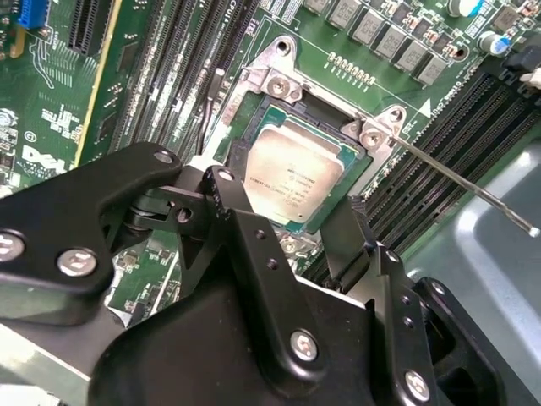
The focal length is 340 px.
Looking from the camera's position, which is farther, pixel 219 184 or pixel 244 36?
pixel 244 36

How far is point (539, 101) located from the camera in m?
0.128

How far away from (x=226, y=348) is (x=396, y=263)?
75 millimetres

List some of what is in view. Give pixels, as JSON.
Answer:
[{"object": "thin wire lever", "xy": [461, 183]}]

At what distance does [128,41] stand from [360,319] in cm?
11.4

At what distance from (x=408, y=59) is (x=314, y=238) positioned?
0.097 metres

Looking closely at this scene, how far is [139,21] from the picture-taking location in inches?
4.49

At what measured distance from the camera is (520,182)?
153 millimetres

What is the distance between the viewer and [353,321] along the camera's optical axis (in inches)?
3.38

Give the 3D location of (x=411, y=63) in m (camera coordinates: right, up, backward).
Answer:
(0.054, 0.053, -0.127)

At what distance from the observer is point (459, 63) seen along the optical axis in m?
0.131

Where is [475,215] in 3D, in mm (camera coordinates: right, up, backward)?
(104, -7, -167)

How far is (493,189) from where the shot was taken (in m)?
0.163

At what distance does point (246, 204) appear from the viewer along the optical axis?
102 mm

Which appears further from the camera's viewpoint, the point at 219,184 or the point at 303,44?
the point at 303,44

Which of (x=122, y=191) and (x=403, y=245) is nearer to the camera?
(x=122, y=191)

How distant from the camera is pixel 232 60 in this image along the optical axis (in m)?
0.131

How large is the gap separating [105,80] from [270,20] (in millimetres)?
63
